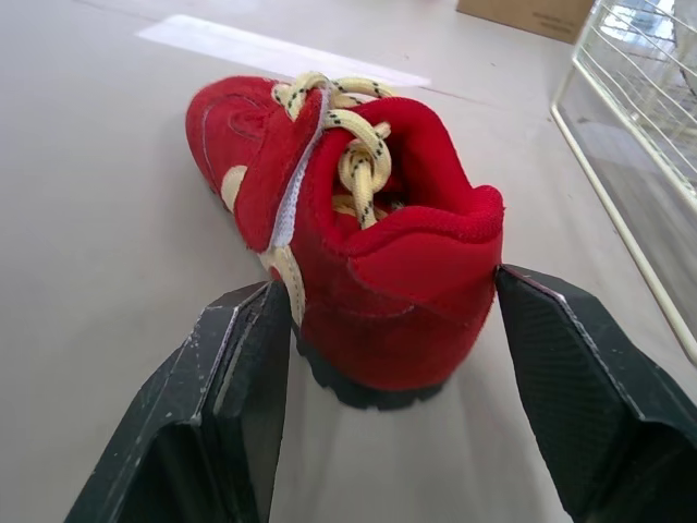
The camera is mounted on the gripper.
[request] How far does the spot at pixel column 73, row 325 sit from the spot at pixel column 414, row 144? Report lengths in cm. No need to be exact. Just the number.
[reply] 10
[request] Please give distance of the spot at pixel column 562, row 239 from the spot at pixel column 202, row 37. Report lengths in cm. No need to be exact. Just the number.
[reply] 26
[request] Estimate depth: the spot at pixel column 73, row 325. Report lengths in cm. No need to be exact. Just the number.
[reply] 11
[request] From the camera's point of view, is the spot at pixel column 414, row 144 or the spot at pixel column 624, row 401 farther away?
[reply] spot at pixel column 414, row 144
[request] how far is it the spot at pixel column 624, row 401 to the spot at pixel column 335, row 437
Report lengths in cm. No need to be exact. Just the number.
[reply] 7
[request] Distance from camera to the spot at pixel column 529, row 19: does it exceed 30 centimetres?
[reply] Yes
[request] What's the camera's distance to the spot at pixel column 335, row 437? Report lengths in cm. No need to be exact. Just the number.
[reply] 10
